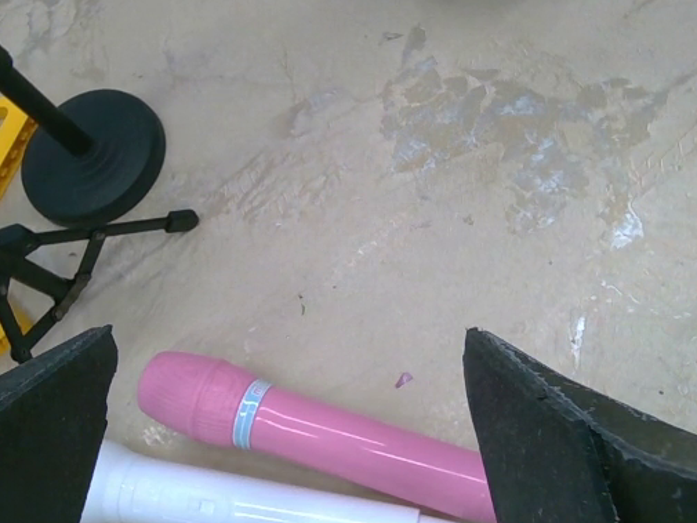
foreground pick, the point at (319,417) vs the point at (544,395): The point at (544,395)
which farther the point at (51,358) or the point at (548,301): The point at (548,301)
depth of the point at (90,36): 47.4 cm
nearest to cam (the point at (469,290)|the point at (50,29)): The point at (469,290)
d(the point at (469,290), the point at (50,29)): 41.3 cm
est. distance the point at (319,417) to the point at (548,301): 14.3 cm
